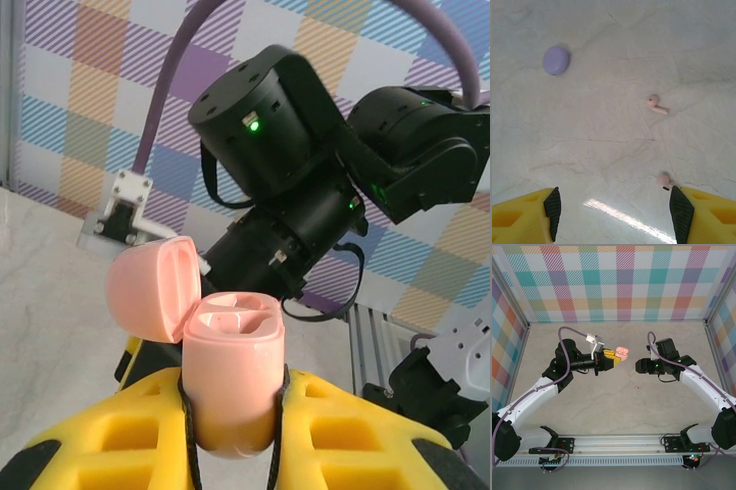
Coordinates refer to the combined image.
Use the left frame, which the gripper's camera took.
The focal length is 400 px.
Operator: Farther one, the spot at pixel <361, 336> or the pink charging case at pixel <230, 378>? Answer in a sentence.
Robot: Between the spot at pixel <361, 336> and the pink charging case at pixel <230, 378>, the more distant from the lens is the spot at pixel <361, 336>.
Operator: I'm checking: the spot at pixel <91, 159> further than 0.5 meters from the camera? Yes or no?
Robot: Yes
